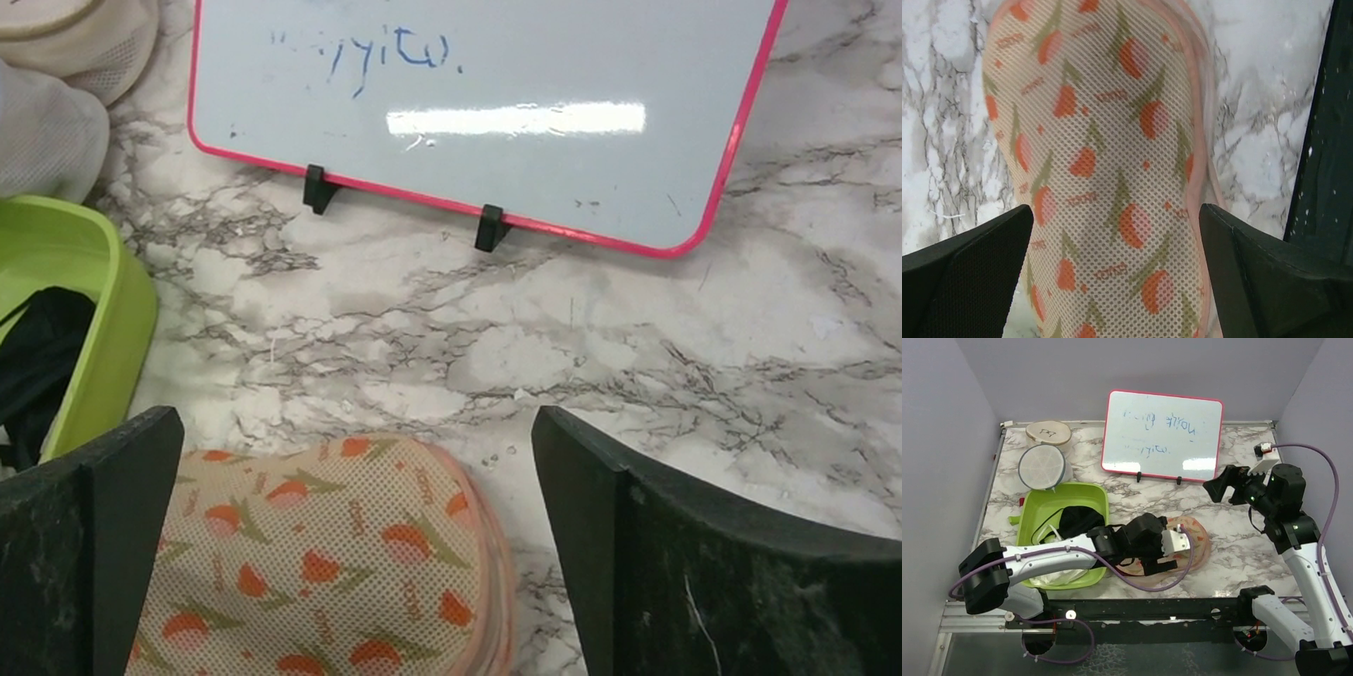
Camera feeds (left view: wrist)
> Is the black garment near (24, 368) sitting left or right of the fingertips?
left
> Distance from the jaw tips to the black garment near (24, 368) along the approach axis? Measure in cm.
22.3
